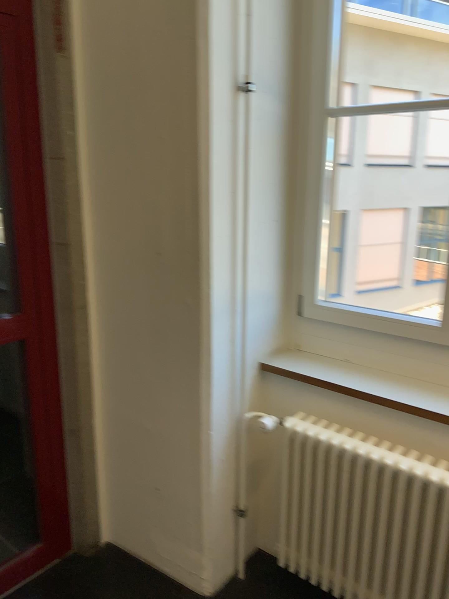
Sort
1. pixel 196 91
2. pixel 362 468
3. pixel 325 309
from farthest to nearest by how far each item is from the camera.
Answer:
pixel 325 309 → pixel 362 468 → pixel 196 91

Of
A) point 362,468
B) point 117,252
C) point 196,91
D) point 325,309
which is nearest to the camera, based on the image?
point 196,91

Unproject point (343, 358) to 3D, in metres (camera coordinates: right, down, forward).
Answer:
(0.48, 0.26, 1.97)

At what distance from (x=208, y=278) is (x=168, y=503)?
920 millimetres

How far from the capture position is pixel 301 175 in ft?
6.43

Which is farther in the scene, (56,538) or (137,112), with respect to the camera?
(56,538)

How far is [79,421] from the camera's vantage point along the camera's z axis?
6.74 ft

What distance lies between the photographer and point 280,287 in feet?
6.82

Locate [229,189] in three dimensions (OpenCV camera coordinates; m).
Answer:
(0.02, -0.36, 1.72)

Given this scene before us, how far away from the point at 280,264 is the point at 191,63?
2.84 ft

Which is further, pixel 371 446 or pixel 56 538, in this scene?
pixel 56 538

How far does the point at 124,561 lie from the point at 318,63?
7.04ft

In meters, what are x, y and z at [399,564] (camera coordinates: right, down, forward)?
(0.56, 0.86, 1.59)

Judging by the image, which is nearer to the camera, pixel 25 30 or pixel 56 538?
pixel 25 30

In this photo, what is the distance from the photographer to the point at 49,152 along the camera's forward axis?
180 cm

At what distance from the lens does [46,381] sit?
77.5 inches

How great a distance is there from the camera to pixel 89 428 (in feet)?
6.82

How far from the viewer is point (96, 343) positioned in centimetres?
200

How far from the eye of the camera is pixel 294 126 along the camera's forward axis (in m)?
1.93

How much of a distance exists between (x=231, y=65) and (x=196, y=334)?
0.90 m

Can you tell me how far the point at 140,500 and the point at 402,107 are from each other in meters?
1.78

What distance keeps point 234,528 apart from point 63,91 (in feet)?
6.10

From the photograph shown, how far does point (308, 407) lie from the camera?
6.16 feet
